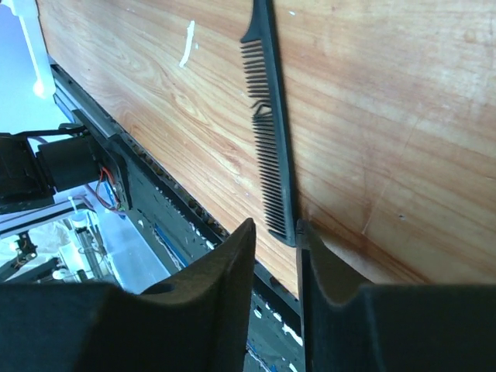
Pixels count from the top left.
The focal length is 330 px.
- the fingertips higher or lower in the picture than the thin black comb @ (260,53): lower
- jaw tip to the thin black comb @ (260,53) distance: 7.4 cm
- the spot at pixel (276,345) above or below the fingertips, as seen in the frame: below
